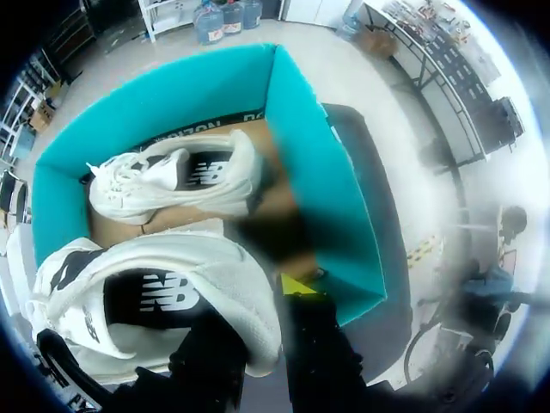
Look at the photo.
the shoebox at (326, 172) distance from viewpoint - 0.164 m.
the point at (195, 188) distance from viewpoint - 0.221 m.
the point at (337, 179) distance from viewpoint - 0.152 m.
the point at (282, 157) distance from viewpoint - 0.271 m.
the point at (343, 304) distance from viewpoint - 0.143 m.
